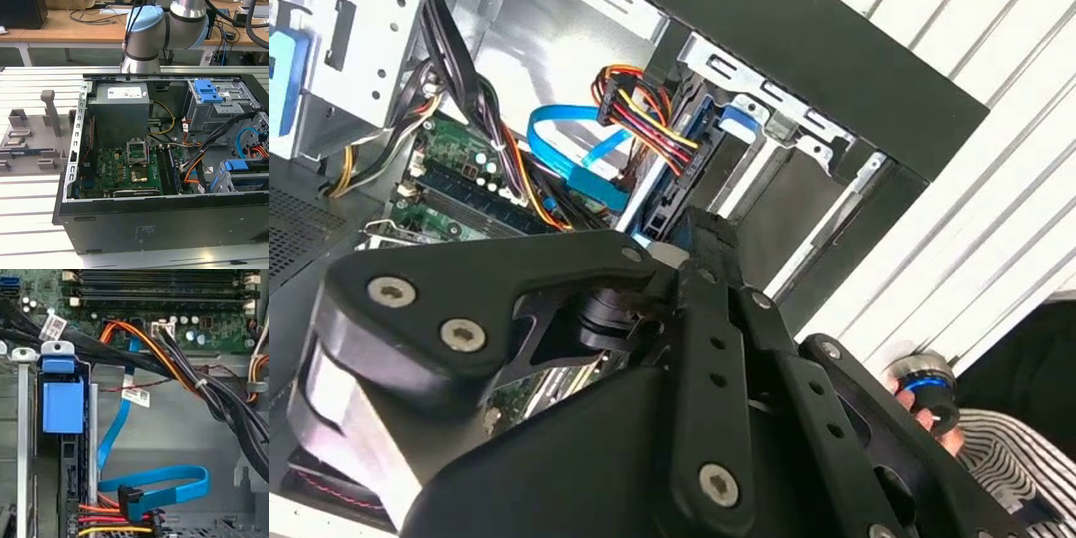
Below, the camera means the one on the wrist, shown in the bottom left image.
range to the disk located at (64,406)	23.9 cm
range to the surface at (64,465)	24.4 cm
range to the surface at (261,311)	41.0 cm
